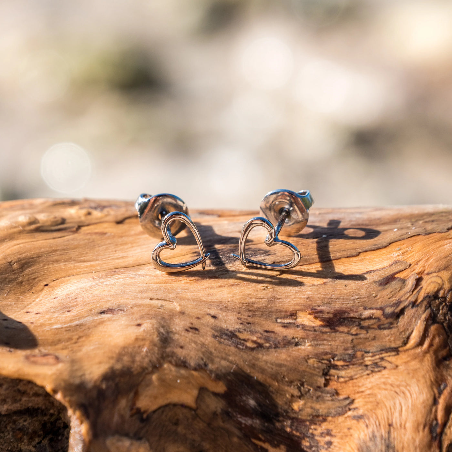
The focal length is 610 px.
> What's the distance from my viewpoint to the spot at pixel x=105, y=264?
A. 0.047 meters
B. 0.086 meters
B
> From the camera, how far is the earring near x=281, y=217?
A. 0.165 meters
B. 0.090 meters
B
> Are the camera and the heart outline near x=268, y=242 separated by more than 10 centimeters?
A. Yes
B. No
B
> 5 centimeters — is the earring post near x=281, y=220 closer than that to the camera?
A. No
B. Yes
A
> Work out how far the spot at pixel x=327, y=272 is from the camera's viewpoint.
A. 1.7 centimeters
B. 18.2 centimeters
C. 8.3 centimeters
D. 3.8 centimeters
C
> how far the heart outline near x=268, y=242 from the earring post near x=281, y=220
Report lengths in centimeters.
0.5 centimeters
